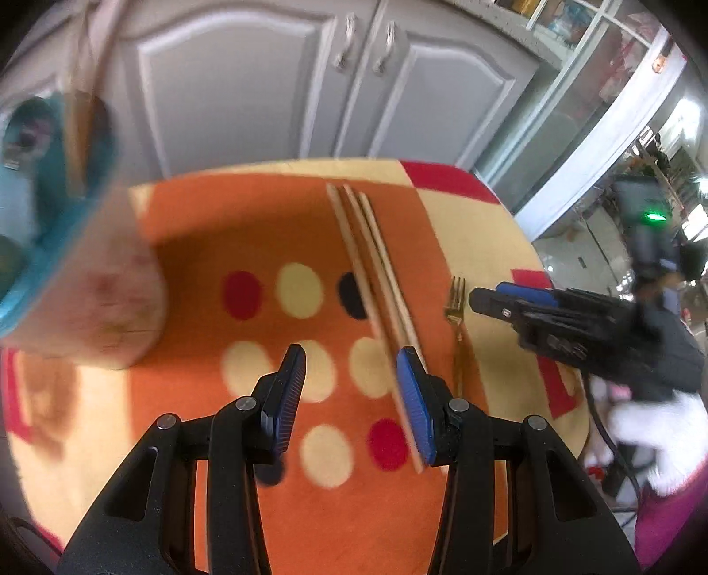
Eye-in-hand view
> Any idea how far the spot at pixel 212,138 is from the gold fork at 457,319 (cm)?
47.9 centimetres
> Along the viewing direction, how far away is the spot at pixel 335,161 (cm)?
25.3 centimetres
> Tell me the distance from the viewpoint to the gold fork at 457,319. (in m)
0.207 metres
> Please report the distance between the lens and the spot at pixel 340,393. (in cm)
16.2 centimetres
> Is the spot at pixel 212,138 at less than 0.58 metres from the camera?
Yes
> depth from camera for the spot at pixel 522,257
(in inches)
10.5 inches
